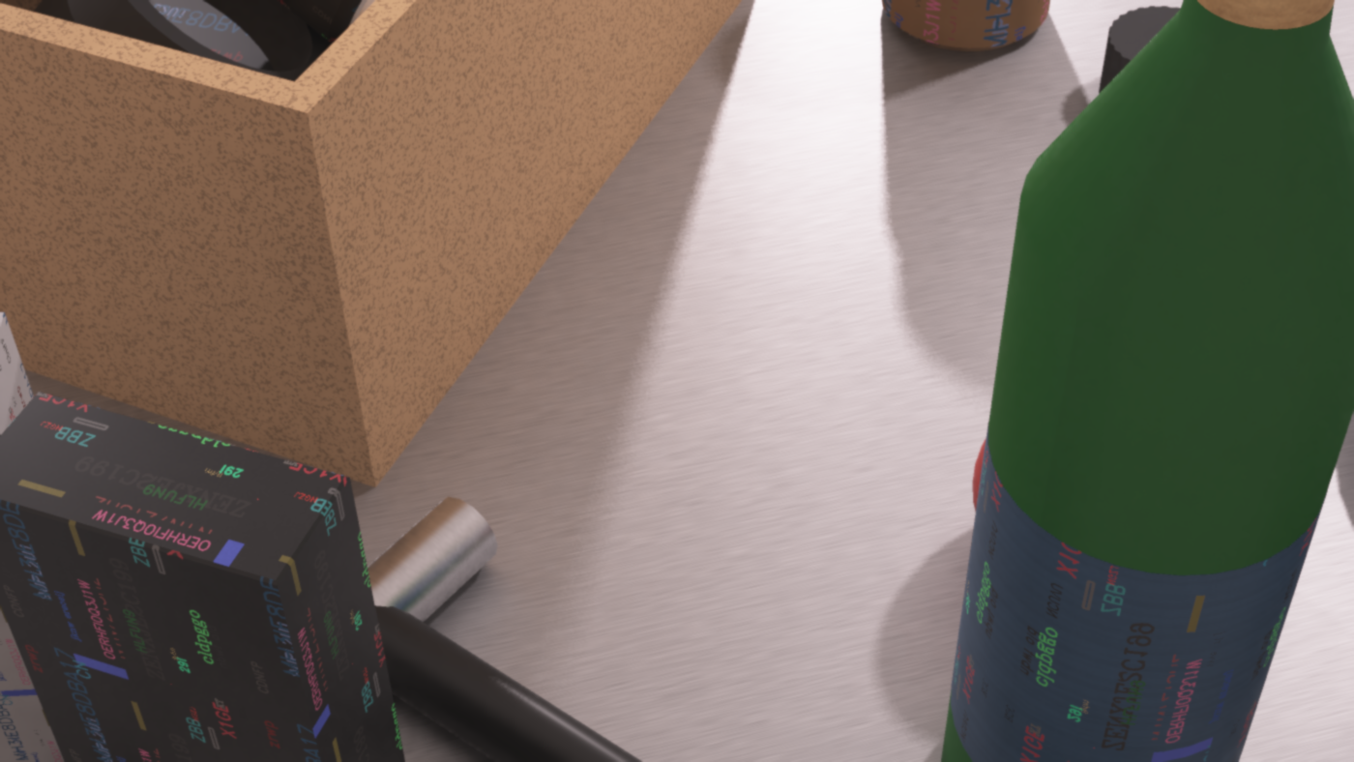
In three-dimensional space, how far apart are the spot at pixel (301, 197) and the spot at pixel (1225, 531)?
Answer: The spot at pixel (1225, 531) lies at a distance from the spot at pixel (301, 197) of about 31.2 centimeters.
What's the distance from my viewpoint to the spot at pixel (989, 483)?
Answer: The spot at pixel (989, 483) has a depth from the camera of 50.7 centimeters.
Is the distance from the camera to the spot at pixel (107, 407) greater than the distance to the spot at pixel (1225, 531)? Yes or no?
Answer: Yes.
If you stretched a string from the spot at pixel (905, 542) straight to the spot at pixel (989, 483), how long would it be?
Answer: The vector from the spot at pixel (905, 542) to the spot at pixel (989, 483) has a length of 18.3 centimeters.
